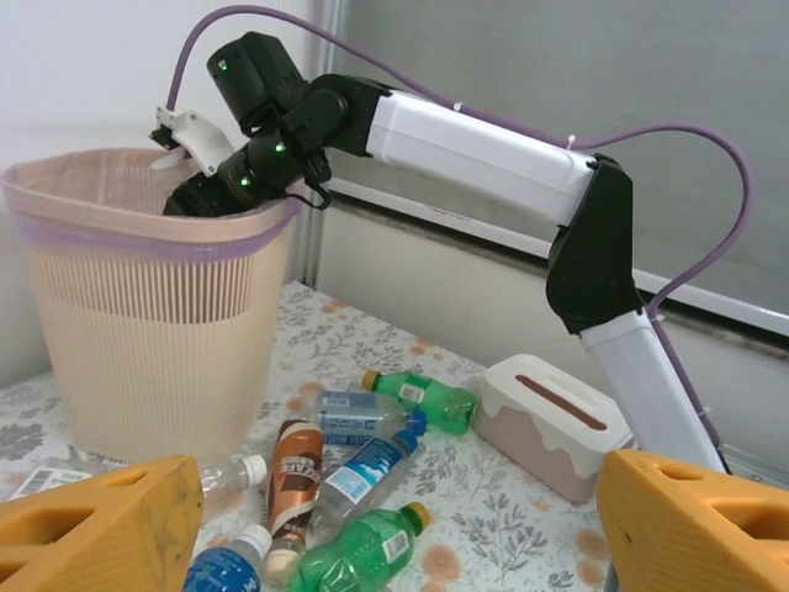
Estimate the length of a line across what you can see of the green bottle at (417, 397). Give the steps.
Physical span ≈ 15.8 cm
Opposite edges: (362, 379), (471, 415)
Apparent span = √((471 − 362)² + (415 − 379)²) = 115 px
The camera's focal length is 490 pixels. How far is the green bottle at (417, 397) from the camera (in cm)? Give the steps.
Depth = focal length × physical span ÷ apparent span = 490 × 15.8 ÷ 115 = 67.3 cm
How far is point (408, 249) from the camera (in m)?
1.014
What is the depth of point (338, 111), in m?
0.392
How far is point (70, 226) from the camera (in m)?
0.401
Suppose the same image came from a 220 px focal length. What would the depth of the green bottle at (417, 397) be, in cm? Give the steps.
Depth = focal length × physical span ÷ apparent span = 220 × 15.8 ÷ 115 = 30.2 cm
